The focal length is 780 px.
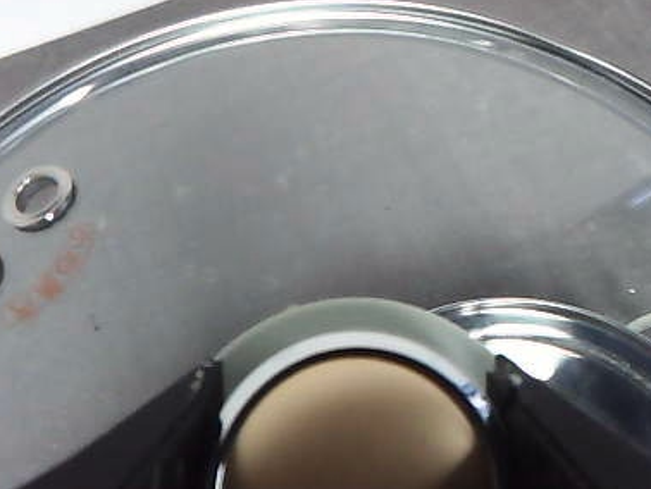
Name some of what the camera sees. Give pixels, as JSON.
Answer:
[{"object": "lid", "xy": [310, 173]}]

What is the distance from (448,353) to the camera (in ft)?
0.361

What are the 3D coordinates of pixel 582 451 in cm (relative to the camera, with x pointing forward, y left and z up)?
(9.5, -3.1, -2.5)

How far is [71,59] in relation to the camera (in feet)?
2.254

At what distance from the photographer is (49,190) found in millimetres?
208

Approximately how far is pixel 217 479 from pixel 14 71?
0.661m

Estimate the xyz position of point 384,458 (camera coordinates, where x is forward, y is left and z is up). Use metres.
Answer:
(0.102, -0.008, -0.028)

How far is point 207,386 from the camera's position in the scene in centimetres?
11.9

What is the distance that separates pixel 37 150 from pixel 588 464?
0.541ft

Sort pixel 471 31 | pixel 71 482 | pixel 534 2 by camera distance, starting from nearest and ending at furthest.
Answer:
pixel 71 482
pixel 471 31
pixel 534 2

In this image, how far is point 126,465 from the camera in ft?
0.313

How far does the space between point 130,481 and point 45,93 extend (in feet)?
0.473

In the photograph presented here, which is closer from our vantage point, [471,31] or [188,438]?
[188,438]

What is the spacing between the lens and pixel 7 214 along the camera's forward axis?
205mm

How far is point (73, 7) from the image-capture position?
68.0 centimetres

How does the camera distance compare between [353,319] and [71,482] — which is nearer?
[71,482]

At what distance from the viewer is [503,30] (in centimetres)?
21.1
